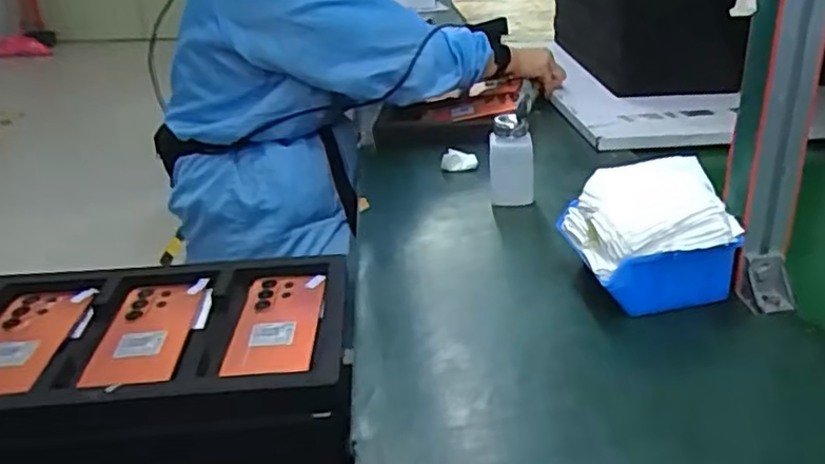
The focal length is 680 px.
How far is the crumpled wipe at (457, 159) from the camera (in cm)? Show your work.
Edge pixels: (441, 158), (478, 167)
Physical size ≈ 5.1 cm
Size in pixels = √((478 - 441)² + (167 - 158)²) = 38 px
Depth = focal length · physical size / size in pixels = 680 · 5.1 / 38 = 91.3 cm
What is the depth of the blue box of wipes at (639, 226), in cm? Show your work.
Edge pixels: (557, 230), (743, 230)
Physical size ≈ 17.1 cm
Size in pixels = 743 - 557 = 186 px
Depth = focal length · physical size / size in pixels = 680 · 17.1 / 186 = 62.5 cm
